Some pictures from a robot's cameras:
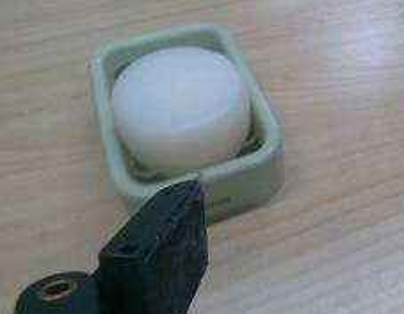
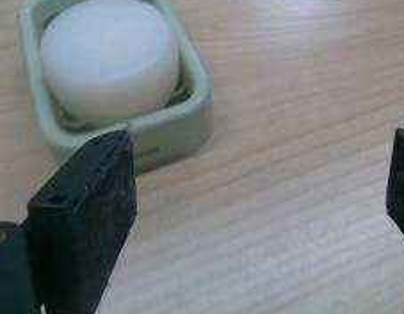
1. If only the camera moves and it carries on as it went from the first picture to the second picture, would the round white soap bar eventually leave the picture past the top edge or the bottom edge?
the top edge
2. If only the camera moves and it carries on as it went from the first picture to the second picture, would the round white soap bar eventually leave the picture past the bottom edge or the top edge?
the top edge
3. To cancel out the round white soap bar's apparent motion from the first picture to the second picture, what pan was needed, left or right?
left
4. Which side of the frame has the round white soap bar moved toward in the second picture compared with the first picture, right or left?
left
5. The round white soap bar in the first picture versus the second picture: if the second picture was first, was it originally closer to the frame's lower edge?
no
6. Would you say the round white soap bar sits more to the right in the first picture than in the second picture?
yes
